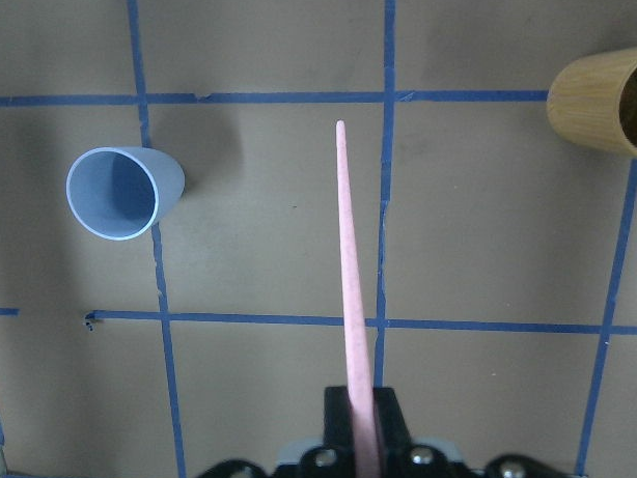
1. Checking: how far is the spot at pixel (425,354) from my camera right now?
54.0 centimeters.
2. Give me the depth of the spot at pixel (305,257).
52.0 centimeters.
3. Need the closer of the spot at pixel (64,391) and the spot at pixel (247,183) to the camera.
The spot at pixel (247,183).
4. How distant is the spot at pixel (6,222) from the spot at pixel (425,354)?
49.2 centimeters.
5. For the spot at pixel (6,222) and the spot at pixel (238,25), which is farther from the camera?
The spot at pixel (6,222).
